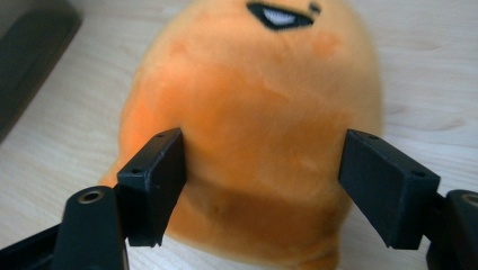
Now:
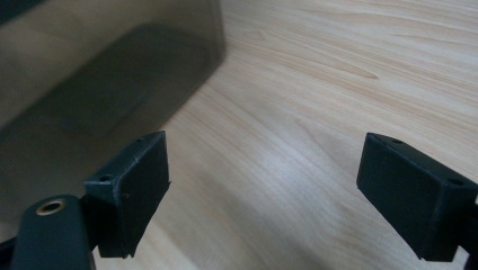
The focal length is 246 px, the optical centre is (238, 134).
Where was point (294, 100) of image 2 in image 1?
[120, 35]
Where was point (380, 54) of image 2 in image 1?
out of view
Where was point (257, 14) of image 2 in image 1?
out of view
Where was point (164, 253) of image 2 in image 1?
[59, 128]
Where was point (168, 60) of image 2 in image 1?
[46, 34]
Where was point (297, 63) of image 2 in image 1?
[122, 13]
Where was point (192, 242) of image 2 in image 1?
[71, 119]
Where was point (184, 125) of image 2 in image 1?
[61, 68]
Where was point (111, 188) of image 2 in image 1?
on the gripper
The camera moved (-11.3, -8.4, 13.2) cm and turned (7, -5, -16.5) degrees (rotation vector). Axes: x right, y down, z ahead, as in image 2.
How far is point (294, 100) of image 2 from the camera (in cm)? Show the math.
Match in image 1: (120, 35)
Lens distortion: small
Without the rotation = (120, 35) rotated by (-7, 5, 16.5) degrees = (176, 47)
Disparity in x = 176 - 294 = -118 px
Pixels from centre = 176 - 238 = -62 px
Depth = (focal length * move right - pixels from centre * move ahead) / disparity = (246 * (-11.3) - (-62) * 13.2) / (-118) = (-2779.8 - (-818.4)) / (-118) = -1961.4 / (-118) = 16.6 cm
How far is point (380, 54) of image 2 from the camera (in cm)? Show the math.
Match in image 1: out of view, so can't triangulate
Depth by eye ≈ 17.2 cm
